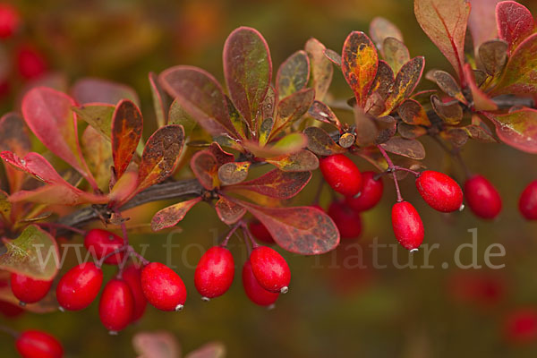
**Guess the length of the red berry near [135, 289]. Report lengths in cm. Reply in plain English.**
1.1 centimeters, roughly.

**Does the cluster of red berries near [254, 271] have a width larger than 3.3 centimeters? True or false?**
false

**For my lab report, what is the width of the leaf with dark spot near [297, 227] in cm? Reply in plain English.**
Around 0.9 centimeters across.

